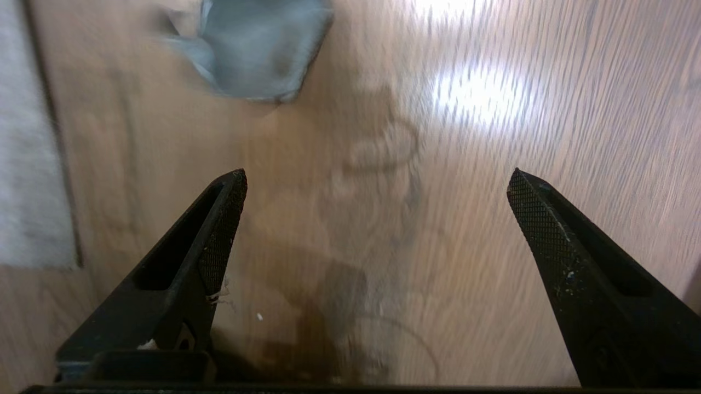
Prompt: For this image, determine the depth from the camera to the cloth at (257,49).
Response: 0.394 metres

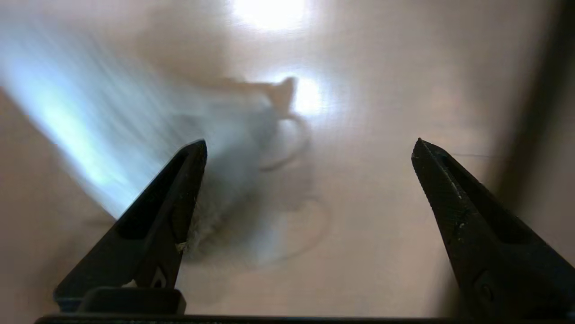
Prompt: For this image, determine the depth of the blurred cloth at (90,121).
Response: 0.295 metres

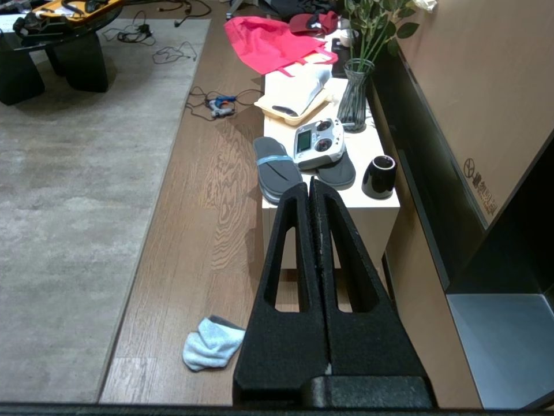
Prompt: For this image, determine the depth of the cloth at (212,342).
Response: 1.111 metres

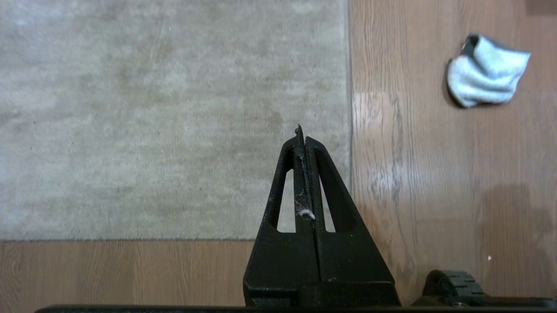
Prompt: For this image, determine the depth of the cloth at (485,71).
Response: 0.610 metres

